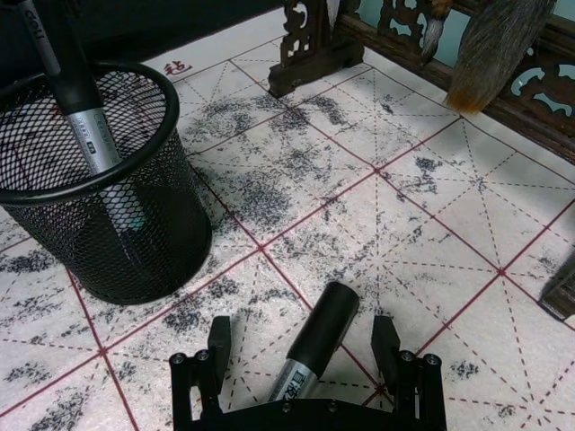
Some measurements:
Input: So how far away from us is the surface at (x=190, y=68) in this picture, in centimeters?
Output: The depth is 33.4 cm.
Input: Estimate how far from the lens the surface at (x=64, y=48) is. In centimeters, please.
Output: It's roughly 14.9 cm from the lens.
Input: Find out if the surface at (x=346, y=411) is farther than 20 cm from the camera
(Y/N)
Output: N
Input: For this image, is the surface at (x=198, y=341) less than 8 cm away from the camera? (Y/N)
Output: N
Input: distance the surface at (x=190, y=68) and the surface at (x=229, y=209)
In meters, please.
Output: It's about 0.178 m.
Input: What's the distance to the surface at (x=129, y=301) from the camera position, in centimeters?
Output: The surface at (x=129, y=301) sits about 19.0 cm away.
